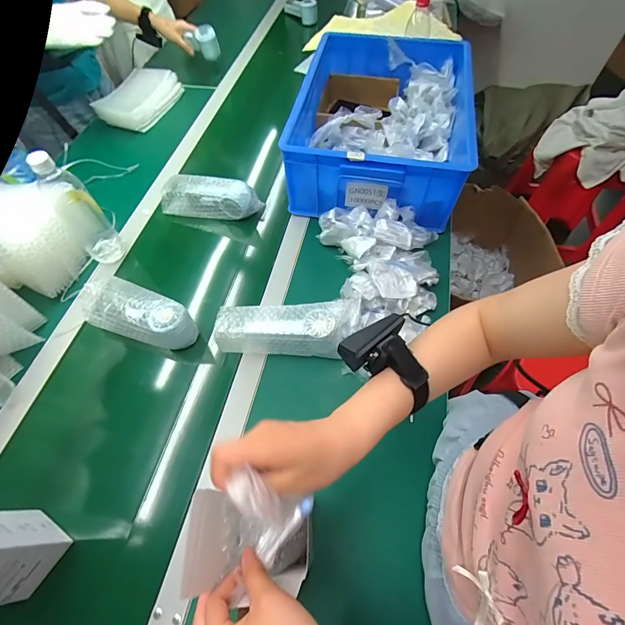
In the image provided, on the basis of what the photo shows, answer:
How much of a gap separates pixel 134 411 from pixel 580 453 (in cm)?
94.6

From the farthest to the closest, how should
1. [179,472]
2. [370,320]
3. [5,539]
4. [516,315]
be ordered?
1. [370,320]
2. [179,472]
3. [5,539]
4. [516,315]

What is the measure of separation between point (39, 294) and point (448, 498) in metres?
0.73

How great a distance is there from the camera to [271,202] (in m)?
0.73

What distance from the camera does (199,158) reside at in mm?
1523

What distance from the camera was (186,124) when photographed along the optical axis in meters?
1.06

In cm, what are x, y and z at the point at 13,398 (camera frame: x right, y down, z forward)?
(-47.2, 13.6, 55.0)

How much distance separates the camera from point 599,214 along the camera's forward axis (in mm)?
1476

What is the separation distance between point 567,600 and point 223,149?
65.16 inches

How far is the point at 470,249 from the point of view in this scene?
1.48 metres

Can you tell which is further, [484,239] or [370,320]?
[484,239]

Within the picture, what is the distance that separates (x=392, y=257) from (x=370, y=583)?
0.50 metres

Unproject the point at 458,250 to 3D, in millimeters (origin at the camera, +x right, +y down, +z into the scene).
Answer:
(622, -264, 1478)

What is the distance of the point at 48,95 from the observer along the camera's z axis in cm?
85.0

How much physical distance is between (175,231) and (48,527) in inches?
31.55

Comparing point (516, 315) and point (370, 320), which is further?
point (370, 320)

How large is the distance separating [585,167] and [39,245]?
1.44m

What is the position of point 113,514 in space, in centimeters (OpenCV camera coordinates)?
(-47.1, 47.9, 82.4)

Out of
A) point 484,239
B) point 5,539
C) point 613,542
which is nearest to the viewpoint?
point 613,542

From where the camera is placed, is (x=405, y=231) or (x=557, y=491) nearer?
(x=557, y=491)

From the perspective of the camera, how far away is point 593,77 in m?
1.49

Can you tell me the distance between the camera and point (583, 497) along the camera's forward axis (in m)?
0.19

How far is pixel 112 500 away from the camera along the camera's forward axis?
2.721 ft
